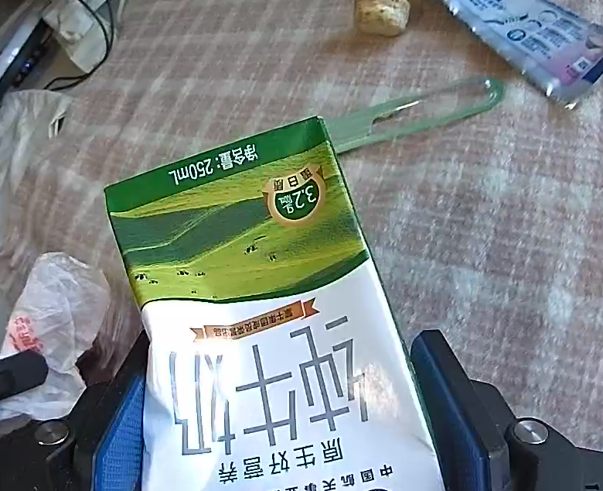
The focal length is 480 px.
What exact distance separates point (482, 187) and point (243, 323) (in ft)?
0.46

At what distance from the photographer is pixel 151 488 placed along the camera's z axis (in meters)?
0.09

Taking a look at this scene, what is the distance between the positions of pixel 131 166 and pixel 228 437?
0.28 metres

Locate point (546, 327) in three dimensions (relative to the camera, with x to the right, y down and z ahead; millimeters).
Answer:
(93, 32, 162)

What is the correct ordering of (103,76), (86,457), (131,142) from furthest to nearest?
(103,76), (131,142), (86,457)

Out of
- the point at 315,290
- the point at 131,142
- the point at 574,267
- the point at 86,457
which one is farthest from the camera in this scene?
the point at 131,142

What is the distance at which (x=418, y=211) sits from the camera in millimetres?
209

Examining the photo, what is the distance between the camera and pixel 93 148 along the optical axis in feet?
1.15

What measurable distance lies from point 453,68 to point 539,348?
15.9 centimetres

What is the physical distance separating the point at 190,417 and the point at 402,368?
0.04 m

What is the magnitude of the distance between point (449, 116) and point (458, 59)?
45 millimetres

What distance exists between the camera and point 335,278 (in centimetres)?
10.1

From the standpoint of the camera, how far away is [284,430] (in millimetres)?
89

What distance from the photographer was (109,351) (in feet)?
0.96

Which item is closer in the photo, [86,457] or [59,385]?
[86,457]

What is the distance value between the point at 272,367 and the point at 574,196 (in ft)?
0.50

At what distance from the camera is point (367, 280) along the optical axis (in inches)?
3.91

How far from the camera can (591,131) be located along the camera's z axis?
0.603 ft

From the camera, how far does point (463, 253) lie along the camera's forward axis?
192mm

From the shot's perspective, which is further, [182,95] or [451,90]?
[182,95]

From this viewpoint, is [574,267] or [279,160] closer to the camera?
[279,160]

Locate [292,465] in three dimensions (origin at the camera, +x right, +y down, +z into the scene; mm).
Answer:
(-2, 42, 85)

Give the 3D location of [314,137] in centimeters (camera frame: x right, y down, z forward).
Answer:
(0.3, -2.6, 11.1)
